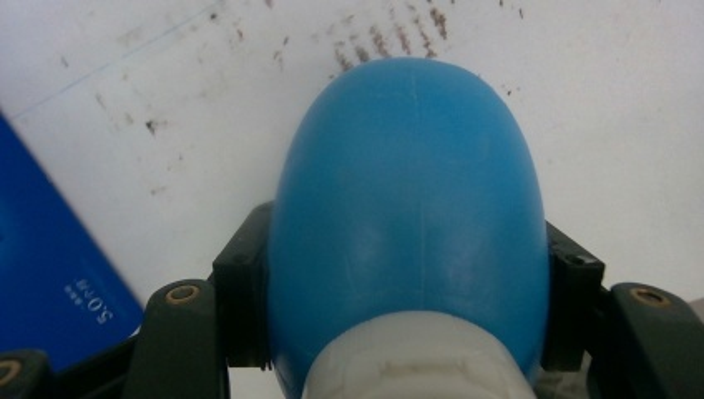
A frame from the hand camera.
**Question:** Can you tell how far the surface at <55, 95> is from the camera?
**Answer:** 21.5 cm.

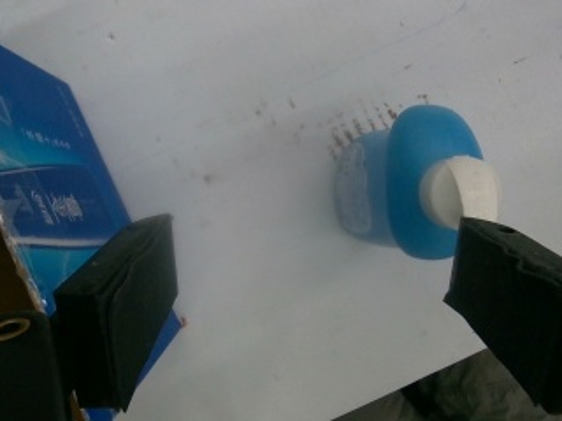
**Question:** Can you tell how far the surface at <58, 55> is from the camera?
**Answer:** 34.0 cm.

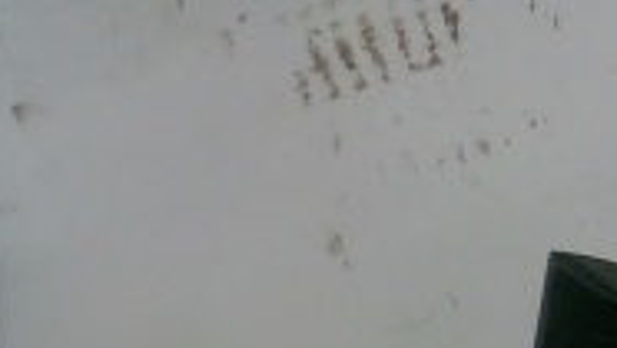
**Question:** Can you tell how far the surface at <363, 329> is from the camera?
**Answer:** 32.4 cm.

